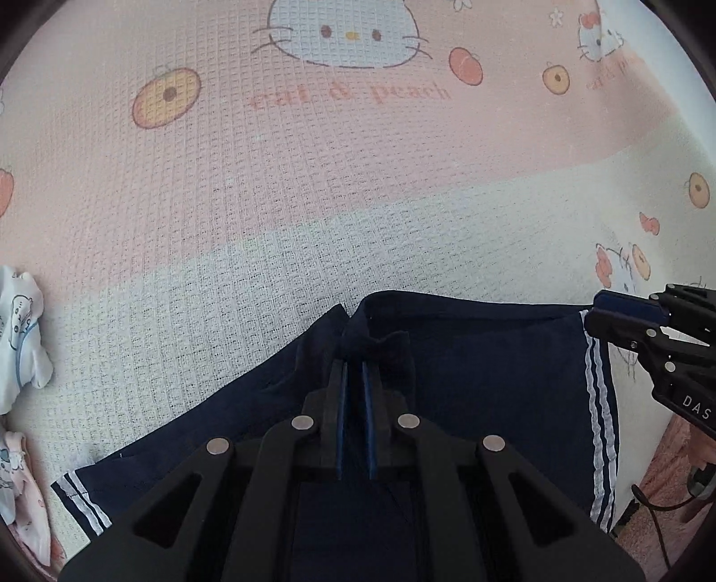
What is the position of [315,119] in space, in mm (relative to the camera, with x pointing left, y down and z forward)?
(38, -174, 228)

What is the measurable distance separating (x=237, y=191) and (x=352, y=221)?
96 mm

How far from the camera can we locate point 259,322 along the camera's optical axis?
0.526 ft

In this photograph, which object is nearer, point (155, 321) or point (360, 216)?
point (155, 321)

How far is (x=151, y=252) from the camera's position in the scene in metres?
0.163

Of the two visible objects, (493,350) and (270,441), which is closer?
(270,441)

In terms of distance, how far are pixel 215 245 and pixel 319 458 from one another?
15.9 cm

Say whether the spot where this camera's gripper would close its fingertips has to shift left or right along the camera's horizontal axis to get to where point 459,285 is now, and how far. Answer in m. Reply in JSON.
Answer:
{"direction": "right", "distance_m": 0.078}

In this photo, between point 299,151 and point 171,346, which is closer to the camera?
point 171,346

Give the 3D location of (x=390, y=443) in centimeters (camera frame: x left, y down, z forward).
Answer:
(-1.2, 4.7, 8.0)

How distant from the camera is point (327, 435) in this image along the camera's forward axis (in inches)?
3.33

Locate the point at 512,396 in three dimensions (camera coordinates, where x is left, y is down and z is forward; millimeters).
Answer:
(-123, 77, 181)

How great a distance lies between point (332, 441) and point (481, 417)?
0.138 m

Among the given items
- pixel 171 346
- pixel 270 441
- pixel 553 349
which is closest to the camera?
pixel 270 441

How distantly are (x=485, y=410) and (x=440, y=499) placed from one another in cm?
14.5

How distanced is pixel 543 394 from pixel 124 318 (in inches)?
13.06

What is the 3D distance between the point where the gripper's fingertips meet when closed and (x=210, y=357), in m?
0.087

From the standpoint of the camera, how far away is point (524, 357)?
7.64 inches

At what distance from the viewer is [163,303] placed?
0.502ft

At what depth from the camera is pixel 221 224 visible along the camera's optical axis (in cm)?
18.3

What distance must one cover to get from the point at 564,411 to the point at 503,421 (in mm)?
77

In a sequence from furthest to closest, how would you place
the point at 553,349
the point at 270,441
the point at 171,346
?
the point at 553,349 > the point at 171,346 > the point at 270,441

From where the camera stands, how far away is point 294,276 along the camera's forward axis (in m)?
0.176

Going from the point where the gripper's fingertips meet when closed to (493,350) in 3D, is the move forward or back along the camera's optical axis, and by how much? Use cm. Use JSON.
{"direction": "forward", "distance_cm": 5.9}

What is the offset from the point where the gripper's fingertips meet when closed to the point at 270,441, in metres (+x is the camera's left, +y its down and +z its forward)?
(0.027, 0.011, -0.053)

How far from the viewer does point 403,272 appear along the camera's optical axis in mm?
191

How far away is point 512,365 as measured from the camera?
18.9cm
